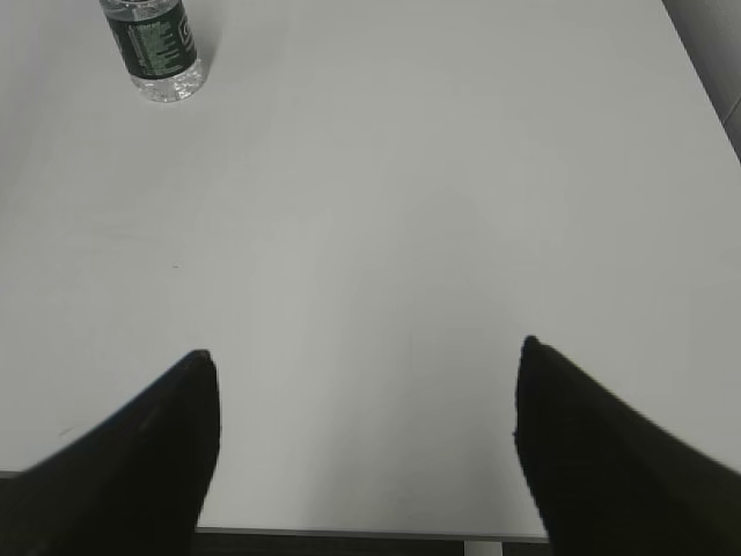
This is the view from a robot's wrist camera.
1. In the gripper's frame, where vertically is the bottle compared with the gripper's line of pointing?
Up 4 centimetres.
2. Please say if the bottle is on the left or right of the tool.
Left.
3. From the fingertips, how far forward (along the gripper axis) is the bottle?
Approximately 38 centimetres.
